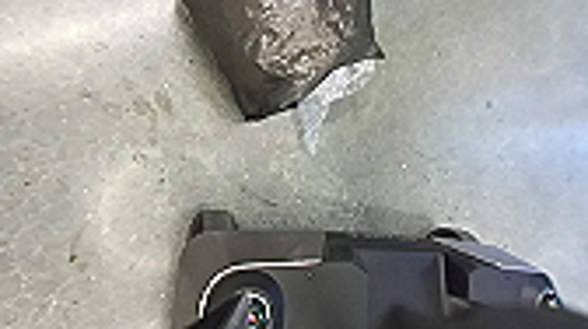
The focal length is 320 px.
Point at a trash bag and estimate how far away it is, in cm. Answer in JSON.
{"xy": [281, 40], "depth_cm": 48.6}
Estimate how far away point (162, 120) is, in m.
0.62
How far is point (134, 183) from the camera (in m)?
0.61
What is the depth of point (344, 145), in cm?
76.3
